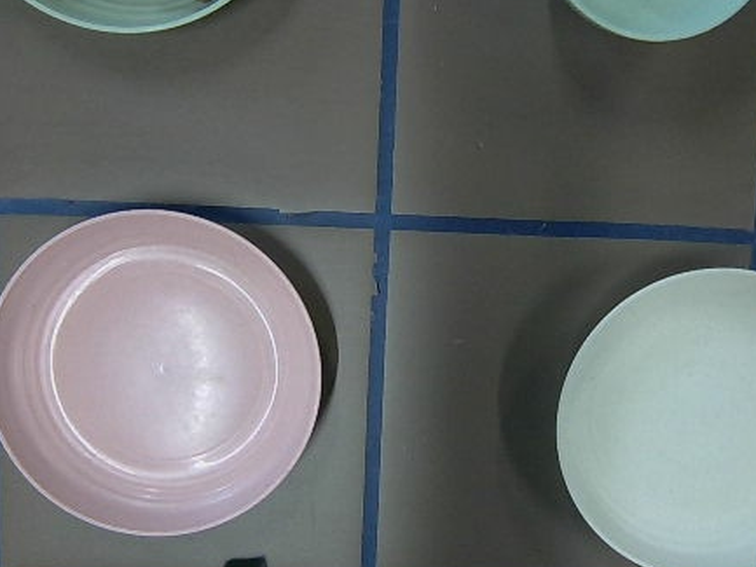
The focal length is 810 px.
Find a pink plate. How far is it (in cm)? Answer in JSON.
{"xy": [154, 370], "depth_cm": 51.2}
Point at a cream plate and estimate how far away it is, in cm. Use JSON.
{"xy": [714, 421], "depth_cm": 52.8}
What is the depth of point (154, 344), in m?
0.510
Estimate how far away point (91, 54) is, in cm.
49.0
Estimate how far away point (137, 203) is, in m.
0.502
